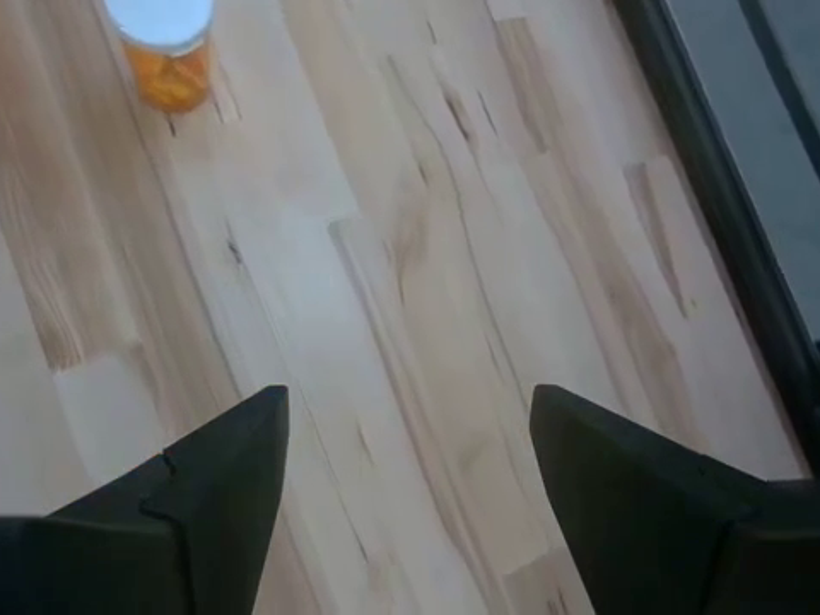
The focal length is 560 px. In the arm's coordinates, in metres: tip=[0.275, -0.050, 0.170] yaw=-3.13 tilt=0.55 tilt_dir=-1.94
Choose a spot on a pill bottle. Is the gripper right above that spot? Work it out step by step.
Pill bottle: pixel (161, 26)
Where the gripper would land: (297, 398)
Gap right in the picture ~ -0.069 m
Gap up in the picture ~ 0.155 m
Picture right, in the arm's axes = (cos(yaw), sin(yaw)) = (cos(-3.13), sin(-3.13)) = (-1.000, -0.012)
Picture up, in the arm's axes = (-sin(yaw), cos(yaw)) = (0.012, -1.000)
Move = gap right * picture right + gap up * picture up = -0.069 * (-1.000, -0.012) + 0.155 * (0.012, -1.000) = (0.071, -0.154) m
Goal = tip + move = (0.275, -0.050) + (0.071, -0.154) = (0.346, -0.204) m
Distance to move = sqrt(0.071**2 + (-0.154)**2) = 0.170 m
Lined up (within 0.02 m)? 0.170 >= 0.02, so no
